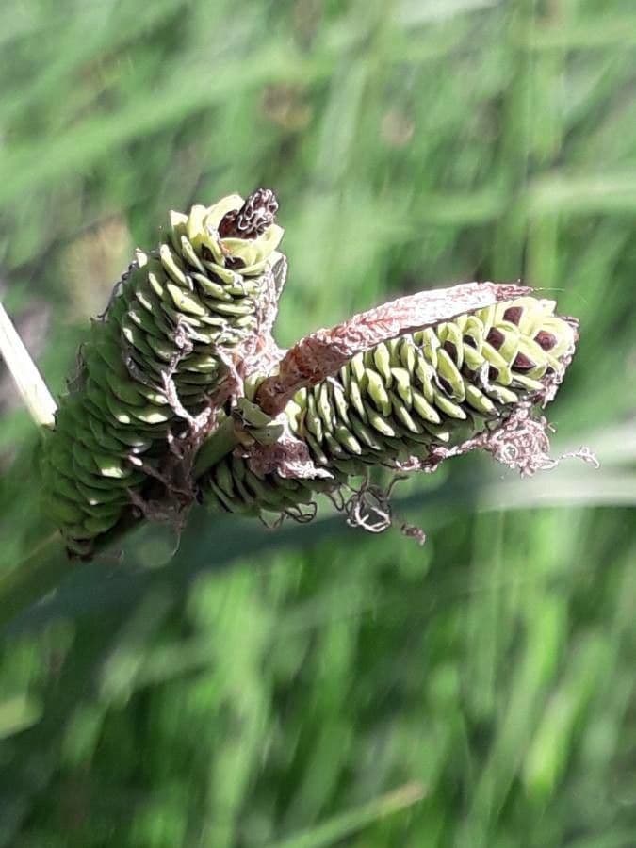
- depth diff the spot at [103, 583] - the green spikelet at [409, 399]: 0.021 meters
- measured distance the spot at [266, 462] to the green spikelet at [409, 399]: 0.009 meters
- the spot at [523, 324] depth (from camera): 0.090 meters
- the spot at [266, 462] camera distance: 0.094 meters
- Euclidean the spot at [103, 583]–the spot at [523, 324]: 0.037 meters
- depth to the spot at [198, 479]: 0.099 meters
